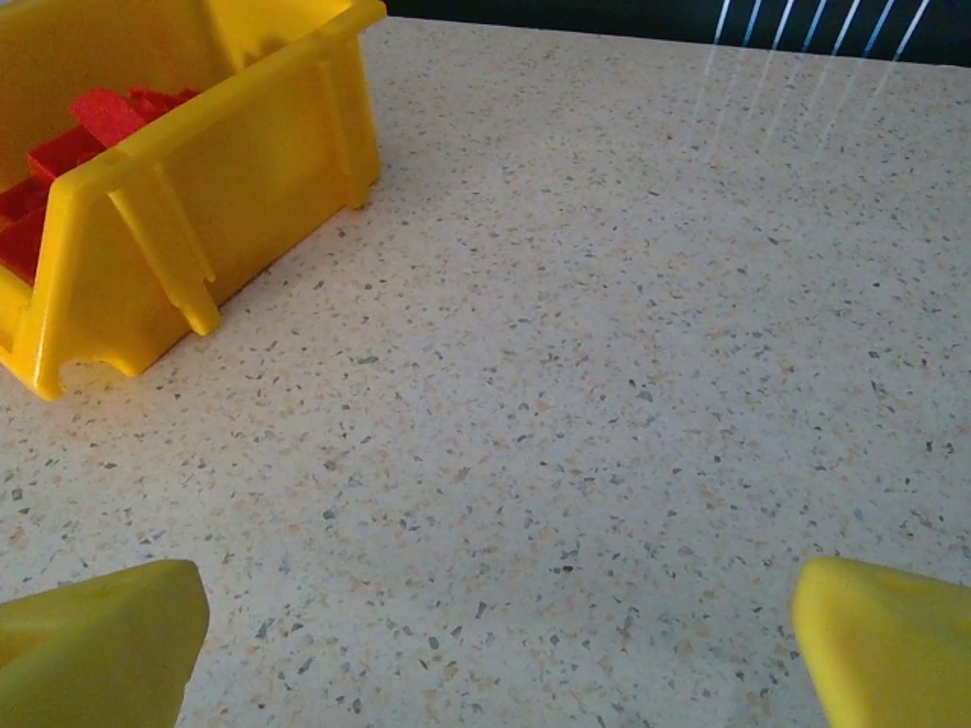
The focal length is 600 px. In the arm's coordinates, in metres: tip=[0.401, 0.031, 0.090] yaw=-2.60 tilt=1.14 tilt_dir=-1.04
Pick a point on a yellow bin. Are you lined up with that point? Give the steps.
Yellow bin: at (167, 223)
Going straight down, the gripper lands at: (492, 692)
Offset right in the image: about -0.102 m
Offset up in the image: about 0.122 m
Image right, in the arm's axes = (cos(yaw), sin(yaw)) = (cos(-2.60), sin(-2.60)) = (-0.857, -0.516)
Image up, in the arm's axes = (-sin(yaw), cos(yaw)) = (0.516, -0.857)
Move = offset right * image right + offset up * image up = -0.102 * (-0.857, -0.516) + 0.122 * (0.516, -0.857) = (0.150, -0.052) m
Target = tip + move = (0.401, 0.031) + (0.150, -0.052) = (0.551, -0.021) m
Distance to move = sqrt(0.150^2 + (-0.052)^2) = 0.159 m
Lined up (within 0.02 m)? 0.159 >= 0.02, so no
